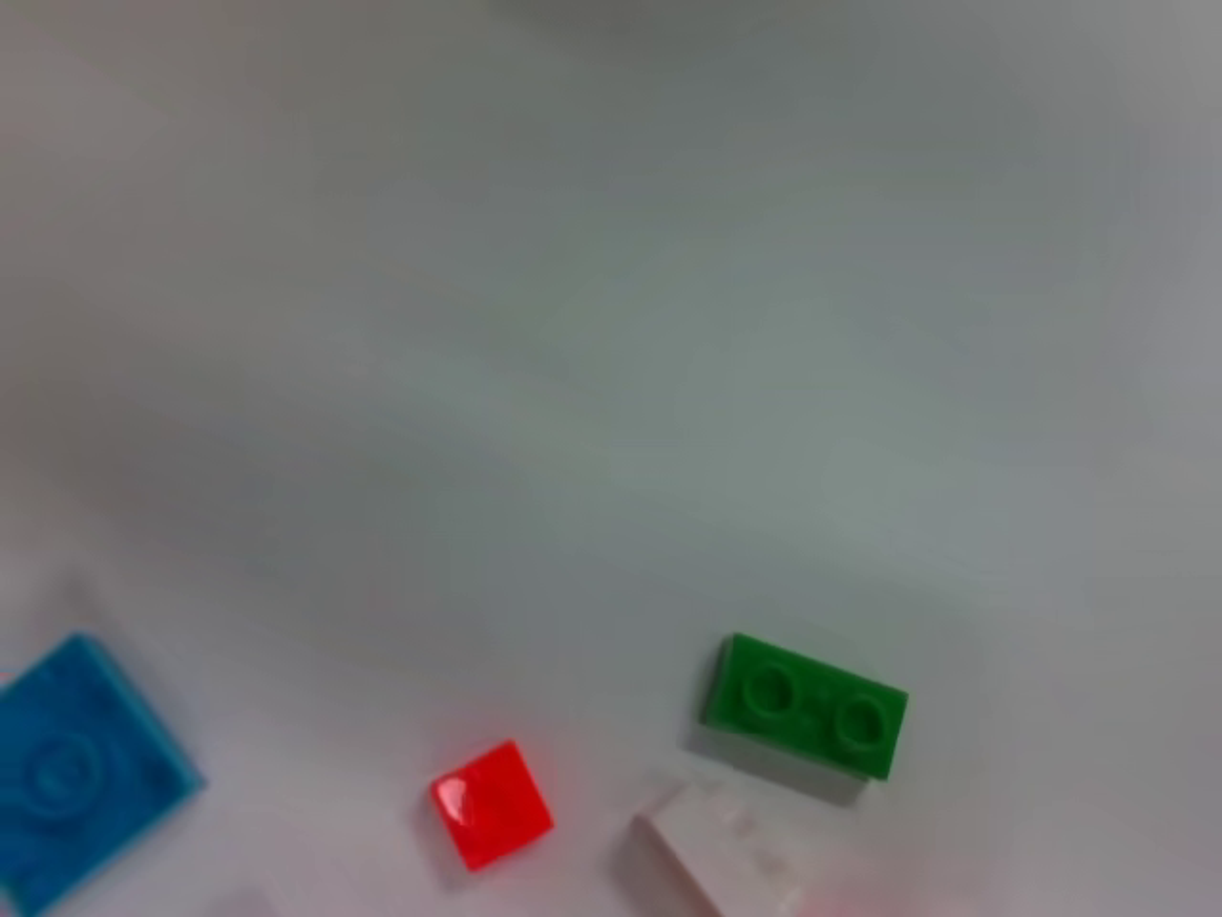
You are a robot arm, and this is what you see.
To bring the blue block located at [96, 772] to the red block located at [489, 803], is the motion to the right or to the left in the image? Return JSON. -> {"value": "right"}
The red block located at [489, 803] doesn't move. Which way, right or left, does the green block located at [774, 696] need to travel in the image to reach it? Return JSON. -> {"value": "left"}
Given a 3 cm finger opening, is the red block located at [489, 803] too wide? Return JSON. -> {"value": false}
